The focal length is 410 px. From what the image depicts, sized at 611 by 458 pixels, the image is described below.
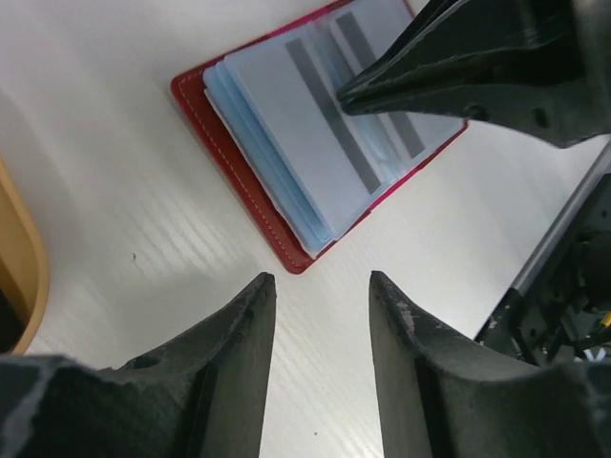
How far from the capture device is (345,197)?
20.6 cm

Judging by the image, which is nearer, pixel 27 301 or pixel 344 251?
pixel 27 301

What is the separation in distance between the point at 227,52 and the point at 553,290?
27.3cm

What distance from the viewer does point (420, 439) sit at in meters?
0.068

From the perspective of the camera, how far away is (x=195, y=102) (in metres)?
0.181

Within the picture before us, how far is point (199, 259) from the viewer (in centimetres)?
18.0

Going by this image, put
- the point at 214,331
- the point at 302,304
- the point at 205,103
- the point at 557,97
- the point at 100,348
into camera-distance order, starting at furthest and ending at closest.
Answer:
the point at 302,304
the point at 205,103
the point at 100,348
the point at 557,97
the point at 214,331

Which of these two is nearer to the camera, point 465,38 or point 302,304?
point 465,38

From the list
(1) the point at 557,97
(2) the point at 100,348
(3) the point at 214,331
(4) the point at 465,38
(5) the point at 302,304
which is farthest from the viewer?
(5) the point at 302,304

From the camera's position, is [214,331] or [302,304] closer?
[214,331]

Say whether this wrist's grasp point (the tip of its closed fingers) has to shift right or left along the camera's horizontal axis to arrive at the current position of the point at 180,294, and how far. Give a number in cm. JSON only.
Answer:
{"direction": "left", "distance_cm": 5.8}

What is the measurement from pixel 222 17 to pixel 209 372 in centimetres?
17.5

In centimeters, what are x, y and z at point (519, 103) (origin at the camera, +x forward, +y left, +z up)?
(13.5, -7.2, 4.2)

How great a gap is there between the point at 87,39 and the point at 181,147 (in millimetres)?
53

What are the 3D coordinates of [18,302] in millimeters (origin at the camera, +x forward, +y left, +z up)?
(135, 91, -24)

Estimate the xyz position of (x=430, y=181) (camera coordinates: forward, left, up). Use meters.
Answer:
(0.251, -0.077, 0.029)

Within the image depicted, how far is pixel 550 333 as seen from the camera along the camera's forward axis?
0.290 m

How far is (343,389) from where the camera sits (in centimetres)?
21.2

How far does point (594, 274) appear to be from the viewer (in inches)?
11.53

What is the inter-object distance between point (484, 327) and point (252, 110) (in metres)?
0.205

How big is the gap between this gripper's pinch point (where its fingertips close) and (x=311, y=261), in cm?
5.6

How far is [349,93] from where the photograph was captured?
0.202 meters

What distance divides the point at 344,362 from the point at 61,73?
178 mm

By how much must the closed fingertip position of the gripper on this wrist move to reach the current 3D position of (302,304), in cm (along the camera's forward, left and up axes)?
(5.4, 0.7, -1.8)

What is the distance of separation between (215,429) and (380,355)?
0.058 meters

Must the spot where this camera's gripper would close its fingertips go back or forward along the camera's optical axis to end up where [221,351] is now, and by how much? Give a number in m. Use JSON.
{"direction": "back", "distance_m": 0.069}

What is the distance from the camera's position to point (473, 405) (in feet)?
0.148
